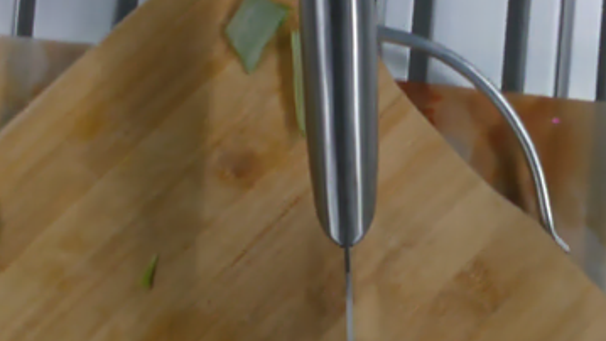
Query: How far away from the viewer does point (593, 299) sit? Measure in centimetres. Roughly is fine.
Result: Point (593, 299) sits about 30 centimetres away.
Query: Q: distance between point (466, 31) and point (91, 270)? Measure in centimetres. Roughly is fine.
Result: Approximately 18 centimetres.
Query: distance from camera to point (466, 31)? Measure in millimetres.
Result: Roughly 320 millimetres.
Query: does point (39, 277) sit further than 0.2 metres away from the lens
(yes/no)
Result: Yes
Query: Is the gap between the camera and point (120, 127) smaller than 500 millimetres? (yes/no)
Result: Yes
